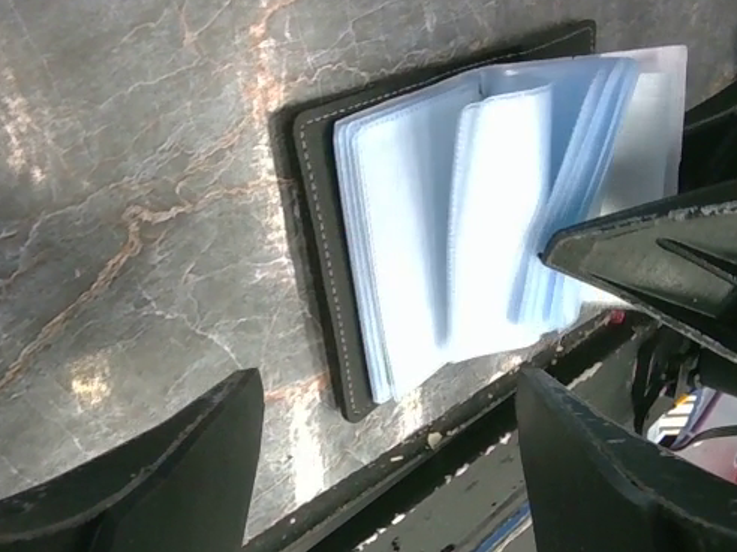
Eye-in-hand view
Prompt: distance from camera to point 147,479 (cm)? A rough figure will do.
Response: Approximately 8 cm.

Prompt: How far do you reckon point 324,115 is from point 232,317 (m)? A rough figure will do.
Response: Approximately 0.06 m.

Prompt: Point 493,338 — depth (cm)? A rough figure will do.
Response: Approximately 24 cm.

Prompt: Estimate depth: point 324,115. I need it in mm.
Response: Approximately 181 mm.

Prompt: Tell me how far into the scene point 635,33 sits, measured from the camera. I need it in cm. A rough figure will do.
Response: Approximately 30 cm.

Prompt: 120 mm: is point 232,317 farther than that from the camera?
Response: Yes.

